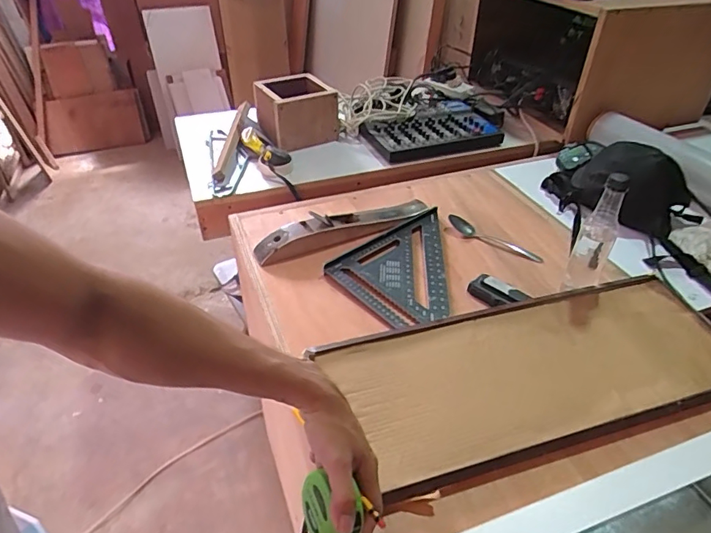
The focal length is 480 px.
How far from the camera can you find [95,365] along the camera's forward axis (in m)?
0.412

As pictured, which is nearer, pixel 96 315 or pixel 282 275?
pixel 96 315

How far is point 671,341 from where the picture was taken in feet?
2.404

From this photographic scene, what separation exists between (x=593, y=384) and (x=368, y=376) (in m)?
0.308

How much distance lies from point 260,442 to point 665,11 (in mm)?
1575

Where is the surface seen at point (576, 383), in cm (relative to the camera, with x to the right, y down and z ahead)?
(30.2, 16.0, 66.1)

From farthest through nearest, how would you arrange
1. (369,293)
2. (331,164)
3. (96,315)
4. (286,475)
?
(286,475) → (331,164) → (369,293) → (96,315)

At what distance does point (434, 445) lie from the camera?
0.587m

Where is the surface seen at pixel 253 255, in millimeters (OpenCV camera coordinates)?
(-191, -21, 898)

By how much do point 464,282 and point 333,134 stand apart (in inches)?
24.12

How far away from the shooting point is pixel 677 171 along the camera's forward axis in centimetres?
99.7

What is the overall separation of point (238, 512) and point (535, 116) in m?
1.378

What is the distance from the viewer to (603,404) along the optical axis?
0.639 m

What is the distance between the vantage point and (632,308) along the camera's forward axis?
0.776 meters

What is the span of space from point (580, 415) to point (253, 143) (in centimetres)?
95.1

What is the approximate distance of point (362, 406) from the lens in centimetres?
62.7

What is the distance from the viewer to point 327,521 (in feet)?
1.495

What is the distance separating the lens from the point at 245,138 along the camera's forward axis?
1.246m

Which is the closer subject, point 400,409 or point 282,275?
point 400,409

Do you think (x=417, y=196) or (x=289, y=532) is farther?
(x=289, y=532)

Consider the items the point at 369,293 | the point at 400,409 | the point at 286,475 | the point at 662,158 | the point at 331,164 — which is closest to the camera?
the point at 400,409

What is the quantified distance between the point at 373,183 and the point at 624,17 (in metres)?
0.691

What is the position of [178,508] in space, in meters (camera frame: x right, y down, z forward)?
(-0.479, 0.656, 1.306)
